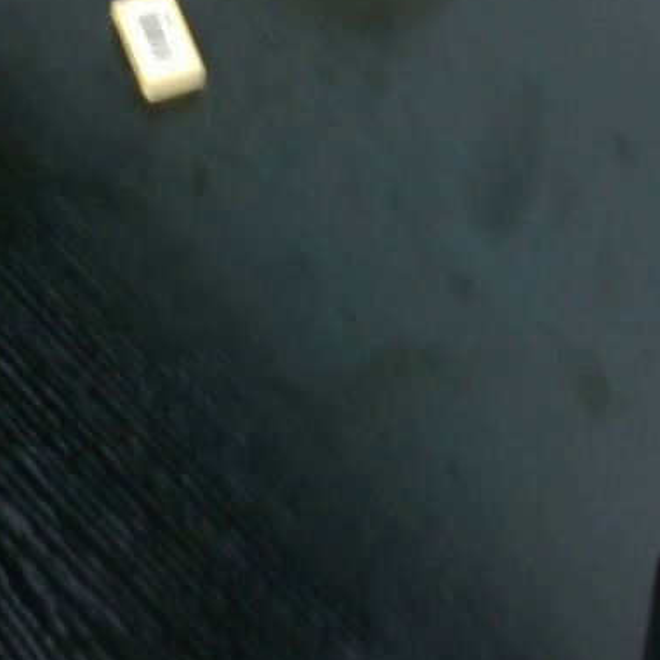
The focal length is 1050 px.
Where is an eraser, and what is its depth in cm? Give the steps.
Position in the image: (158, 42)
Opposite edges: (129, 55), (188, 31)
Span in pixels = sqrt((188 - 129)^2 + (55 - 31)^2) = 64 px
Physical span ≈ 2.5 cm
Depth = focal length * physical span / span in pixels = 1050 * 2.5 / 64 = 41.0 cm
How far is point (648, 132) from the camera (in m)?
0.447
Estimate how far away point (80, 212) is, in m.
0.377
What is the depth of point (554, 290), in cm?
41.8
